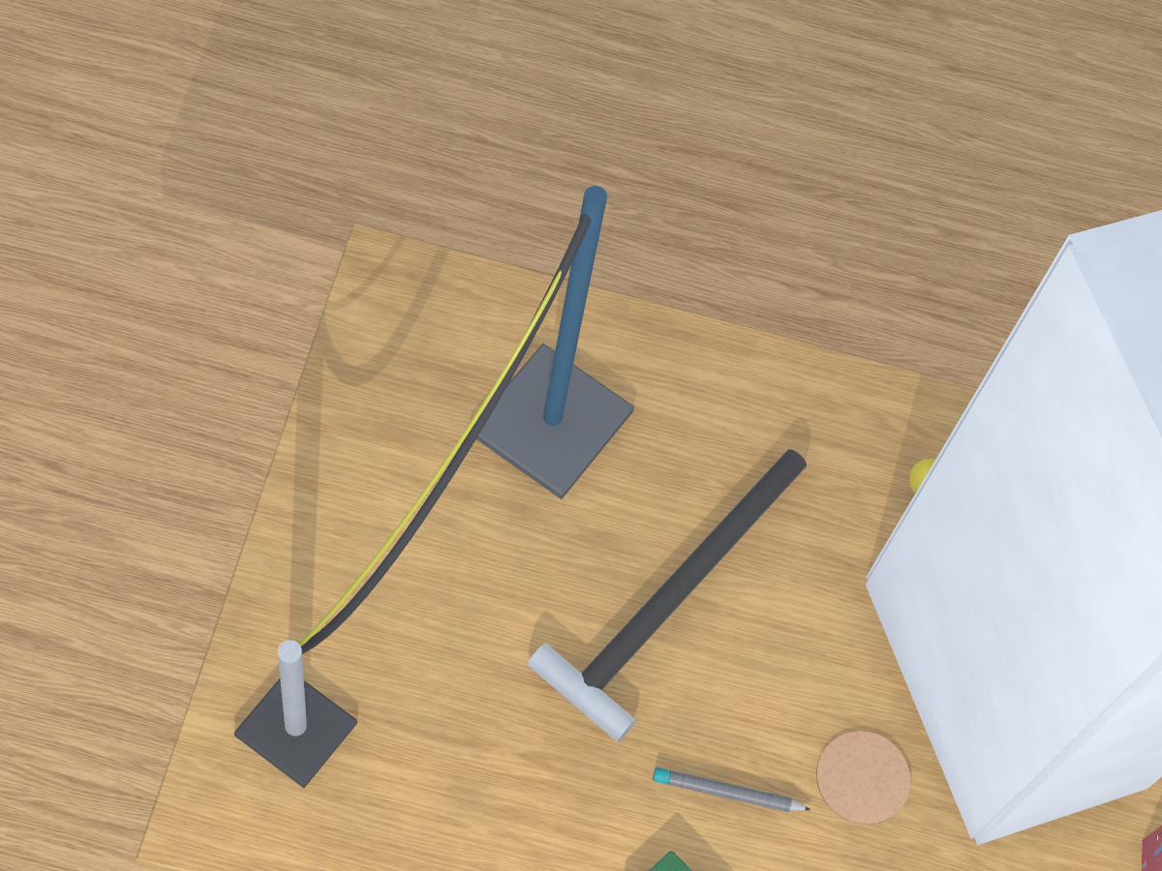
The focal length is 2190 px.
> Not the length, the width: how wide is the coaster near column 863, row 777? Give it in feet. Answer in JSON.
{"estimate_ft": 0.3}
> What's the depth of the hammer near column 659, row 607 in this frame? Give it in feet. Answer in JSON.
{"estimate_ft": 6.7}
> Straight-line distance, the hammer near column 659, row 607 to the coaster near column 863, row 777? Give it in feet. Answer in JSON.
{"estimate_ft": 0.8}
